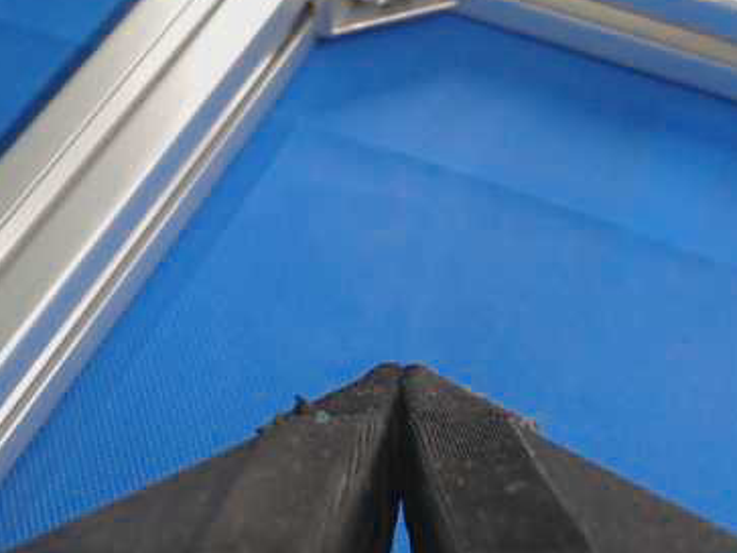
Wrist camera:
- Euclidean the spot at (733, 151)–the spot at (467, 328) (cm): 9
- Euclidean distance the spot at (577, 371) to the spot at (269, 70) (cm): 11
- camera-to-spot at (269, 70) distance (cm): 32
